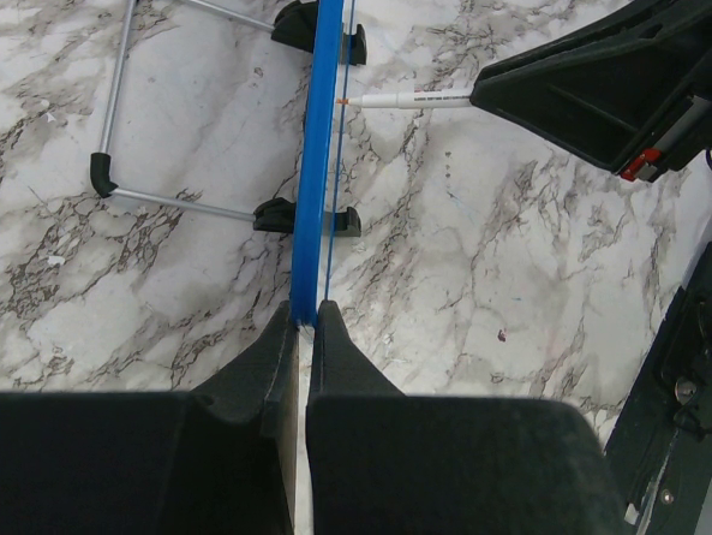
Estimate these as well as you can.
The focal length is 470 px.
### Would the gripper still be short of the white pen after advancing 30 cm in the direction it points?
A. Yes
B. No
B

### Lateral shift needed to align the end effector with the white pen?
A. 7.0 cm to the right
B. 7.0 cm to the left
A

